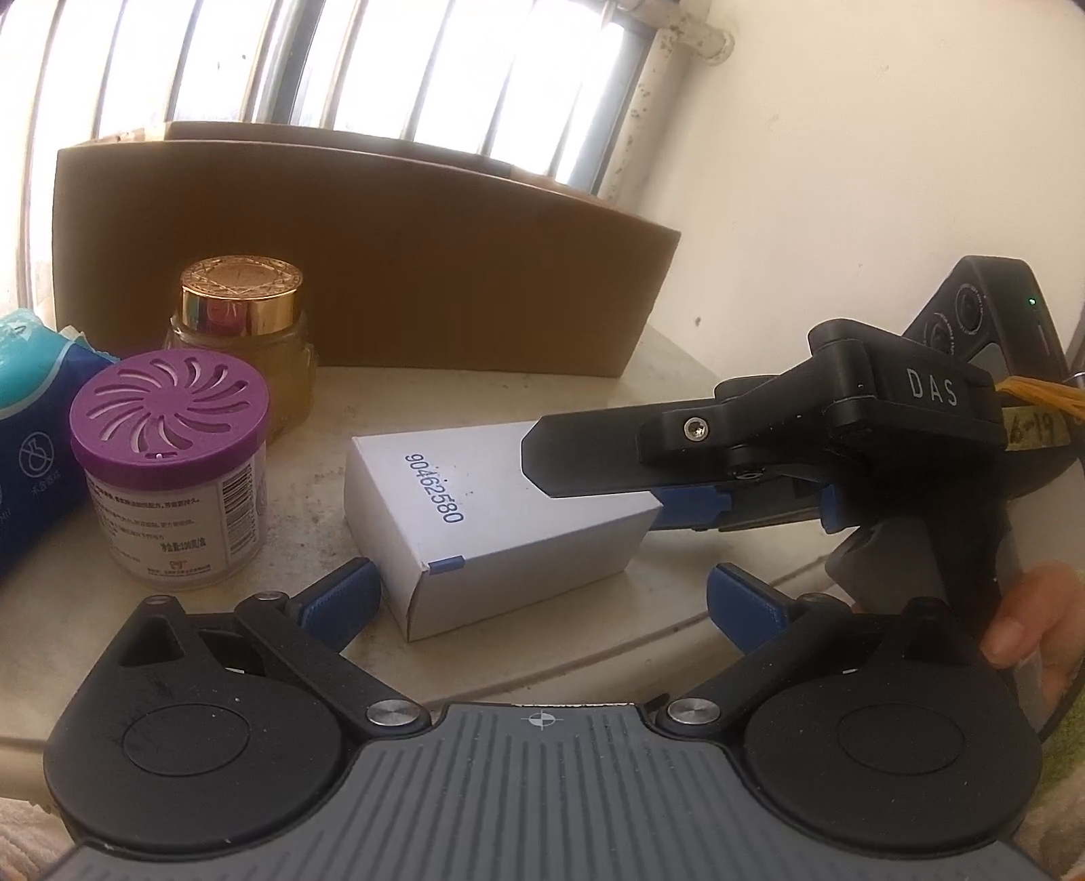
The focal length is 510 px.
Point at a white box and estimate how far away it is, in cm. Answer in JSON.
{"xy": [480, 549], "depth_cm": 13.8}
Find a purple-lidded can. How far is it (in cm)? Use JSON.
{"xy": [167, 429], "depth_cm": 11.1}
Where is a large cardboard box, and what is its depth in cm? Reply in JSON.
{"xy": [431, 258], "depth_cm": 25.0}
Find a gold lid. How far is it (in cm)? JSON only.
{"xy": [239, 295], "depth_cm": 15.6}
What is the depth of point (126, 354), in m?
0.188
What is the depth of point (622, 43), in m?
0.643
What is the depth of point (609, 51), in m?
0.643
